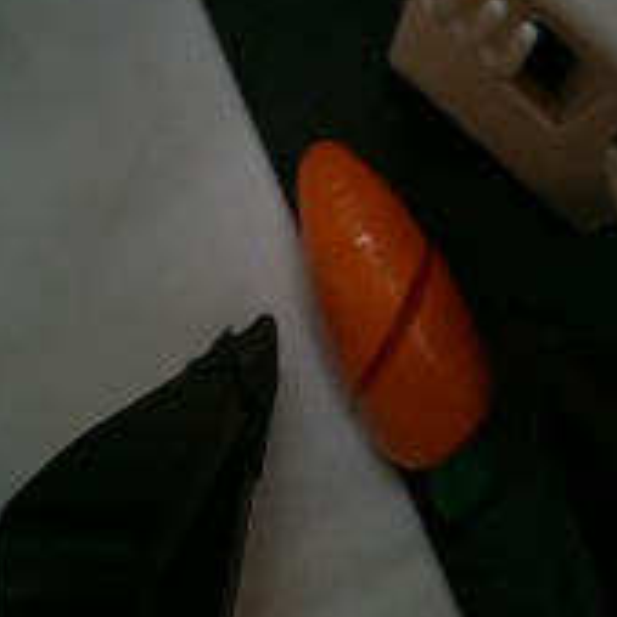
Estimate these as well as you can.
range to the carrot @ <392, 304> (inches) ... 5.6
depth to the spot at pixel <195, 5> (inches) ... 6.9
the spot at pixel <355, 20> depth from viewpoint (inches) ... 6.9
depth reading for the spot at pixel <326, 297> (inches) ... 5.9
